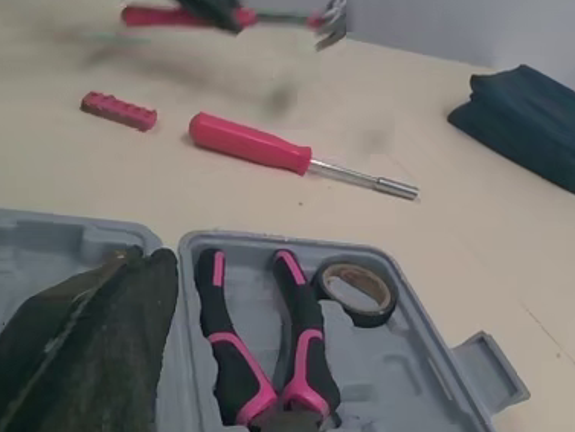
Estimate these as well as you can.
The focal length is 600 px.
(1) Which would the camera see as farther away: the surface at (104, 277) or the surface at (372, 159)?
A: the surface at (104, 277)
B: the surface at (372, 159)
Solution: B
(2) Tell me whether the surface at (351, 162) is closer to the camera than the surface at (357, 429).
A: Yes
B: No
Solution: B
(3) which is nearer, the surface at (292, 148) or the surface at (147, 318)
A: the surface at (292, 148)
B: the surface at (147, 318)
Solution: B
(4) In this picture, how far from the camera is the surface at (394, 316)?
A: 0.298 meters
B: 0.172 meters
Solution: A
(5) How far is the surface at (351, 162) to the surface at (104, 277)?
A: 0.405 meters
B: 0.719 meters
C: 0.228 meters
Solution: A
